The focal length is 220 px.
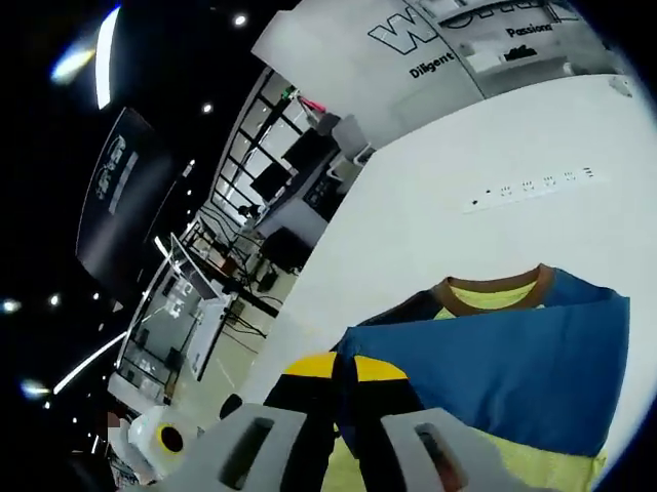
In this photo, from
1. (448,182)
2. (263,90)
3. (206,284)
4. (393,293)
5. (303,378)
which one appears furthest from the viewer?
(263,90)

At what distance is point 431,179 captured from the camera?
1.479 ft

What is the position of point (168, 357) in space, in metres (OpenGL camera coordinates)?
(-4.481, -2.634, -3.840)

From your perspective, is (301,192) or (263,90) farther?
(263,90)

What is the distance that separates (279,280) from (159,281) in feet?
13.224

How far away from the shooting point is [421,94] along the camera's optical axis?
0.737m

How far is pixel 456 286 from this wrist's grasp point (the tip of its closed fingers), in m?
0.174

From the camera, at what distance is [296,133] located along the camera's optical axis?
10.561 feet

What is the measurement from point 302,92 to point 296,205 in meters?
1.419

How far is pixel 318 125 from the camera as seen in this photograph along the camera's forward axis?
2.114 metres

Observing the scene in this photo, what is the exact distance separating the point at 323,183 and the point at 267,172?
949 millimetres

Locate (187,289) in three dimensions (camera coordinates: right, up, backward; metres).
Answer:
(-4.075, -0.885, -4.651)

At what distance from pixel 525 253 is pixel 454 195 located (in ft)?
0.659

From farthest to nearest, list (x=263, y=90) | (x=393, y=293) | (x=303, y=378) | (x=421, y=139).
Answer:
(x=263, y=90), (x=421, y=139), (x=393, y=293), (x=303, y=378)

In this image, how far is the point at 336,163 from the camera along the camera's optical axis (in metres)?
2.167

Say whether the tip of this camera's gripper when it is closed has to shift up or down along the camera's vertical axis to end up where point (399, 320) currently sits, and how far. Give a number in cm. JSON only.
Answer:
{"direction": "down", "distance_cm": 2.9}

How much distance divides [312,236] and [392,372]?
7.646 feet

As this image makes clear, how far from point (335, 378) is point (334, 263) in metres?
0.441

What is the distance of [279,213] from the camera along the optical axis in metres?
2.249

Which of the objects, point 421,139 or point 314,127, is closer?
point 421,139

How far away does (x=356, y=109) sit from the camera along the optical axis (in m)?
2.047

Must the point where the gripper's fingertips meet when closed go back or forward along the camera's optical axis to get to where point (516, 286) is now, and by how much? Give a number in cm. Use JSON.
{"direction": "forward", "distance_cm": 5.2}

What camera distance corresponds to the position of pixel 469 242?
0.275 meters

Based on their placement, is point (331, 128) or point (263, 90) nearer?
point (331, 128)

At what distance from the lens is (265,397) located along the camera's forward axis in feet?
1.190

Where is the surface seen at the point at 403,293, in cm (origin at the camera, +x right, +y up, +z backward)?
(9.4, -5.6, -31.1)

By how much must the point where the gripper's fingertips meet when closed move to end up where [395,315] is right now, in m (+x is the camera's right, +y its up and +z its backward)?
(0.061, -0.023, -0.146)
